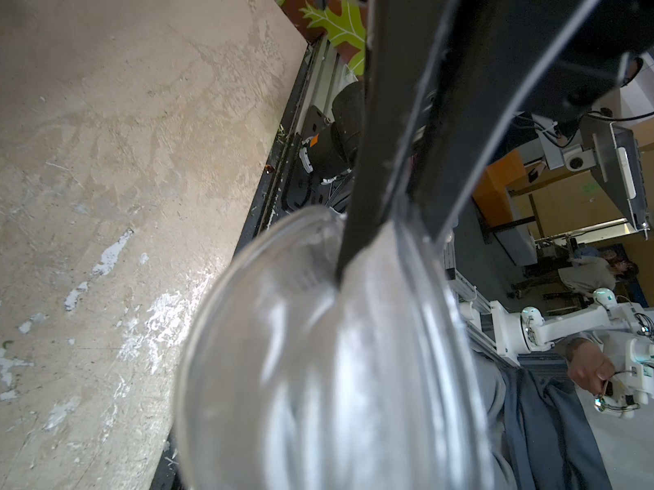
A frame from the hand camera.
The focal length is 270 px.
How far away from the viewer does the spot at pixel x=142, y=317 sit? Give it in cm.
22.8 cm from the camera.
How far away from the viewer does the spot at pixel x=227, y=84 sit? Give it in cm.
34.9 cm from the camera.
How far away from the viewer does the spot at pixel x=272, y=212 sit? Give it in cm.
35.1 cm from the camera.
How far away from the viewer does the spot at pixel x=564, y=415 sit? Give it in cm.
70.8 cm from the camera.
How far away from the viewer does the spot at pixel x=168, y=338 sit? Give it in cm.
23.8 cm from the camera.
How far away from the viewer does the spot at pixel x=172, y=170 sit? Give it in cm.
27.4 cm from the camera.
